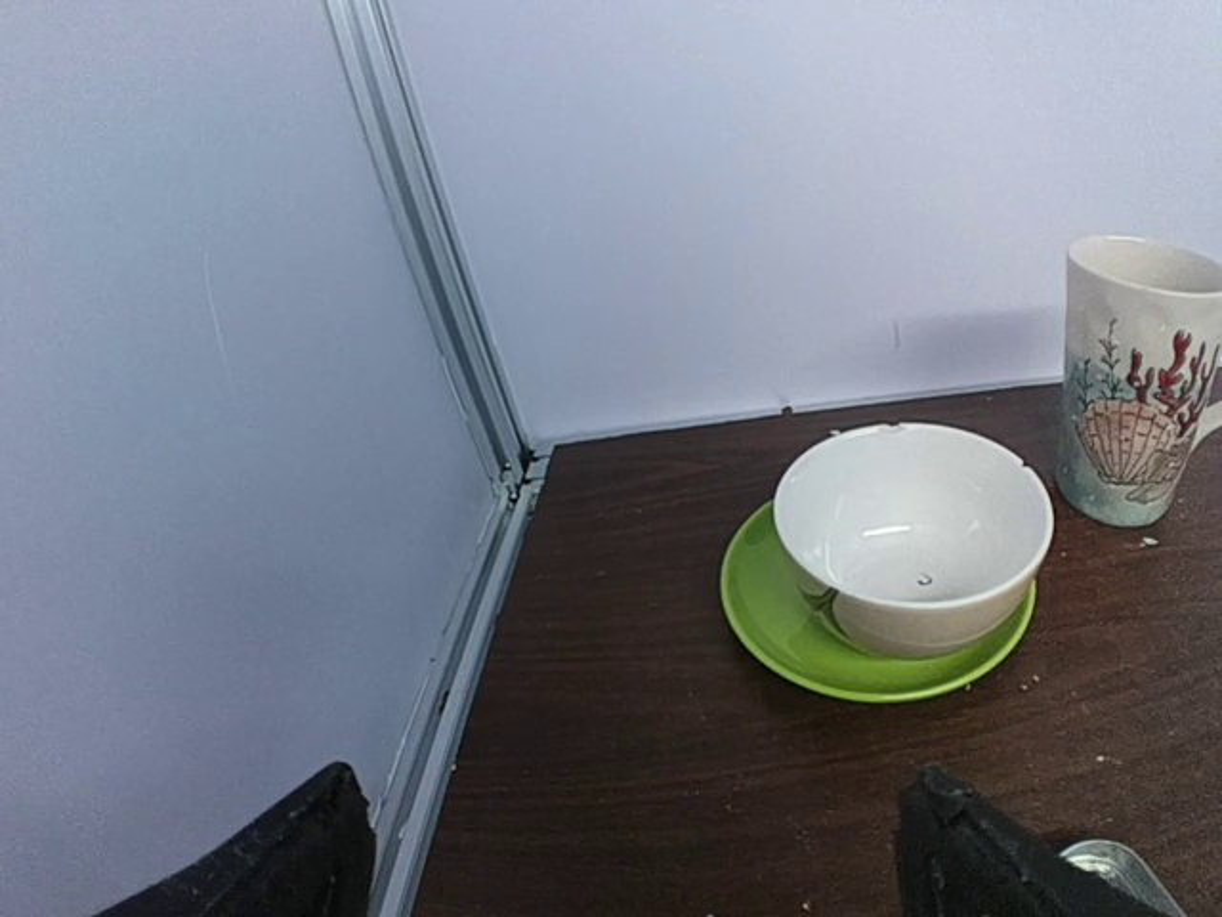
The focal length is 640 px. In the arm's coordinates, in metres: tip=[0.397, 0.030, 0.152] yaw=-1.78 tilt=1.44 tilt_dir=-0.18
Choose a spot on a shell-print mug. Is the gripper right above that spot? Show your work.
Shell-print mug: at (1142, 300)
Where the gripper would land: below the picture
Gap right in the picture ≈ 0.227 m
Gap up in the picture ≈ 0.173 m
Picture right, in the arm's axes = (cos(yaw), sin(yaw)) = (cos(-1.78), sin(-1.78)) = (-0.208, -0.978)
Picture up, in the arm's axes = (-sin(yaw), cos(yaw)) = (0.978, -0.208)
Move = gap right × picture right + gap up × picture up = 0.227 × (-0.208, -0.978) + 0.173 × (0.978, -0.208) = (0.122, -0.258) m
New position = tip + move = (0.397, 0.030) + (0.122, -0.258) = (0.519, -0.228) m
Distance to move = √(0.122² + (-0.258)²) = 0.285 m
Lined up (within 0.02 m)? 0.285 ≥ 0.02, so no
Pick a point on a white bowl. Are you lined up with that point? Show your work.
White bowl: at (913, 526)
Where the gripper would land: below the picture
Gap right in the picture ≈ 0.115 m
Gap up in the picture ≈ 0.185 m
Picture right, in the arm's axes = (cos(yaw), sin(yaw)) = (cos(-1.78), sin(-1.78)) = (-0.208, -0.978)
Picture up, in the arm's axes = (-sin(yaw), cos(yaw)) = (0.978, -0.208)
Move = gap right × picture right + gap up × picture up = 0.115 × (-0.208, -0.978) + 0.185 × (0.978, -0.208) = (0.157, -0.151) m
New position = tip + move = (0.397, 0.030) + (0.157, -0.151) = (0.554, -0.121) m
Distance to move = √(0.157² + (-0.151)²) = 0.218 m
Lined up (within 0.02 m)? 0.218 ≥ 0.02, so no
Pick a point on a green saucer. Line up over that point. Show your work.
Green saucer: at (770, 616)
Where the gripper would land: below the picture
Gap right in the picture ≈ 0.037 m
Gap up in the picture ≈ 0.159 m
Picture right, in the arm's axes = (cos(yaw), sin(yaw)) = (cos(-1.78), sin(-1.78)) = (-0.208, -0.978)
Picture up, in the arm's axes = (-sin(yaw), cos(yaw)) = (0.978, -0.208)
Move = gap right × picture right + gap up × picture up = 0.037 × (-0.208, -0.978) + 0.159 × (0.978, -0.208) = (0.148, -0.069) m
New position = tip + move = (0.397, 0.030) + (0.148, -0.069) = (0.545, -0.039) m
Distance to move = √(0.148² + (-0.069)²) = 0.163 m
Already lined up (within 0.02 m)? 0.163 ≥ 0.02, so no
